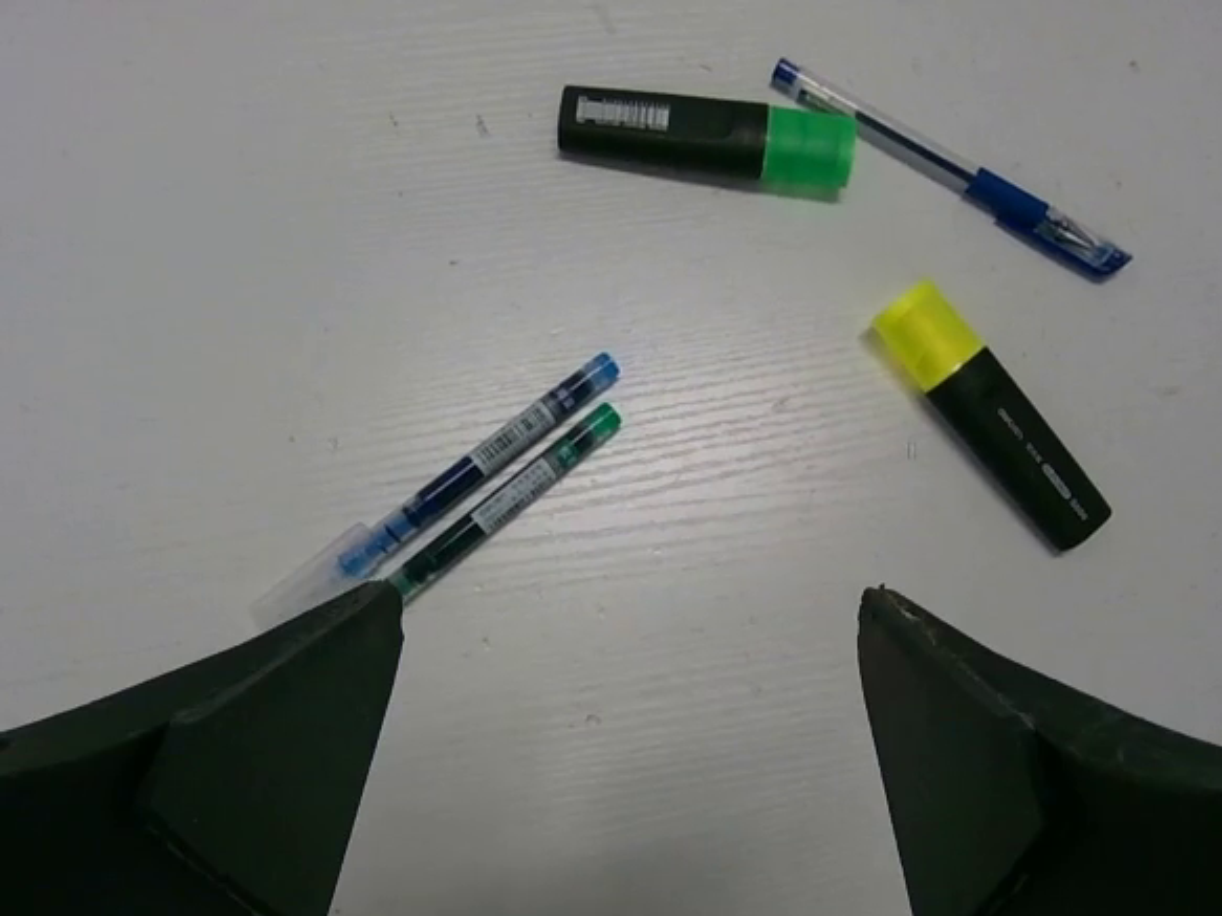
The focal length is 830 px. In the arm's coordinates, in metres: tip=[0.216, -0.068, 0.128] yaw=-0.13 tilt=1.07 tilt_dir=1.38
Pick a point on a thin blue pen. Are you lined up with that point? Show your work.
Thin blue pen: at (361, 550)
Spot straight below the gripper: (598, 629)
Offset right in the picture ≈ -0.076 m
Offset up in the picture ≈ 0.023 m
Picture right, in the arm's axes = (cos(yaw), sin(yaw)) = (cos(-0.13), sin(-0.13)) = (0.992, -0.130)
Picture up, in the arm's axes = (-sin(yaw), cos(yaw)) = (0.130, 0.992)
Move = offset right × picture right + offset up × picture up = -0.076 × (0.992, -0.130) + 0.023 × (0.130, 0.992) = (-0.072, 0.033) m
Goal = tip + move = (0.216, -0.068) + (-0.072, 0.033) = (0.144, -0.035) m
Distance to move = √((-0.072)² + 0.033²) = 0.079 m
Lined up (within 0.02 m)? 0.079 ≥ 0.02, so no
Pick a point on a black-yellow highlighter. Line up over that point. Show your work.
Black-yellow highlighter: at (929, 340)
Spot straight below the gripper: (598, 629)
Offset right in the picture ≈ 0.109 m
Offset up in the picture ≈ 0.097 m
Picture right, in the arm's axes = (cos(yaw), sin(yaw)) = (cos(-0.13), sin(-0.13)) = (0.992, -0.130)
Picture up, in the arm's axes = (-sin(yaw), cos(yaw)) = (0.130, 0.992)
Move = offset right × picture right + offset up × picture up = 0.109 × (0.992, -0.130) + 0.097 × (0.130, 0.992) = (0.121, 0.082) m
Goal = tip + move = (0.216, -0.068) + (0.121, 0.082) = (0.337, 0.014) m
Distance to move = √(0.121² + 0.082²) = 0.146 m
Lined up to begin with (within 0.02 m)? 0.146 ≥ 0.02, so no
